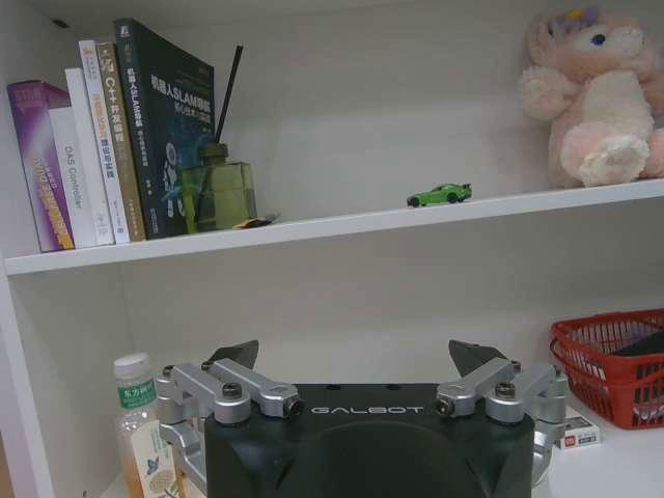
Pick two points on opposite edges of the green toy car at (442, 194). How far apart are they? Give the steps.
True size ≈ 8.0 cm
Opposite edges: (407, 198), (471, 191)
Size in the image = √((471 − 407)² + (198 − 191)²) = 64 px
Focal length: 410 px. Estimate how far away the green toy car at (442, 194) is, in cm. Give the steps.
Distance = focal length × true size ÷ size in the image = 410 × 8.0 ÷ 64 = 51.2 cm
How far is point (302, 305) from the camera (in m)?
0.702
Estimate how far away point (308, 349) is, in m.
0.711
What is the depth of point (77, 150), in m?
0.489
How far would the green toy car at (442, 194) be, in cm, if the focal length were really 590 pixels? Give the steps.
Distance = focal length × true size ÷ size in the image = 590 × 8.0 ÷ 64 = 73.8 cm
